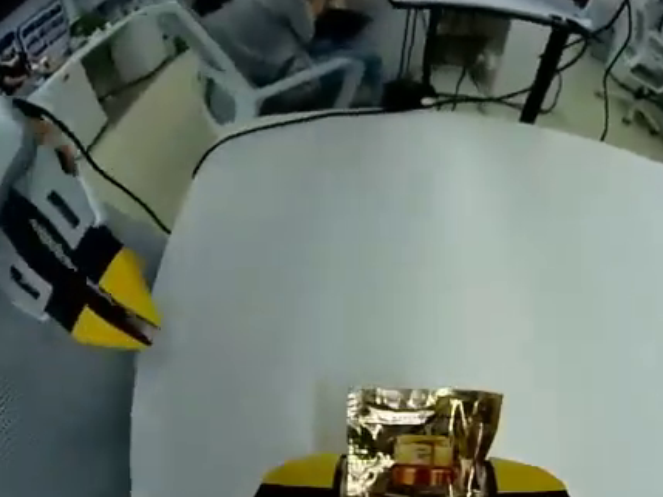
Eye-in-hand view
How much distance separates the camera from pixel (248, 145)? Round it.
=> 32 centimetres.
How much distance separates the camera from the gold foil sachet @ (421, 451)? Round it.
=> 10 centimetres.
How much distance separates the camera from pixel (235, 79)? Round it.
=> 72 centimetres.
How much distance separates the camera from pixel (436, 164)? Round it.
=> 28 centimetres.
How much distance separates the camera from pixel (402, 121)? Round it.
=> 32 centimetres.
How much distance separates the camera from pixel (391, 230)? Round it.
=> 24 centimetres.
